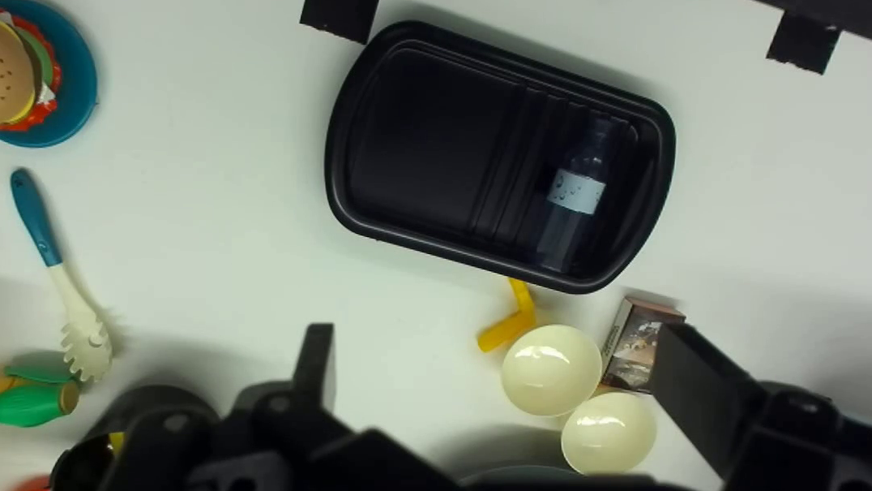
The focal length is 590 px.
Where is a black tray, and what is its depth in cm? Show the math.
Location: (459, 118)
Endpoints: (334, 109), (657, 217)
Apparent size = sqrt((657 - 334)**2 + (217 - 109)**2) = 341 px
Real size ~ 25.4 cm
Depth = focal length * real size / apparent size = 590 * 25.4 / 341 = 43.9 cm
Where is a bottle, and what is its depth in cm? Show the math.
Location: (581, 178)
Endpoints: (546, 267), (603, 118)
Apparent size = sqrt((603 - 546)**2 + (267 - 118)**2) = 160 px
Real size ~ 11.6 cm
Depth = focal length * real size / apparent size = 590 * 11.6 / 160 = 42.8 cm
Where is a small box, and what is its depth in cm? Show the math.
Location: (628, 351)
Endpoints: (620, 388), (656, 304)
Apparent size = sqrt((656 - 620)**2 + (388 - 304)**2) = 91 px
Real size ~ 7.7 cm
Depth = focal length * real size / apparent size = 590 * 7.7 / 91 = 49.9 cm
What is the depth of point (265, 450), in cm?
11.0
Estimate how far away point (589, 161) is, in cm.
43.6
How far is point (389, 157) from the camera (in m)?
0.45
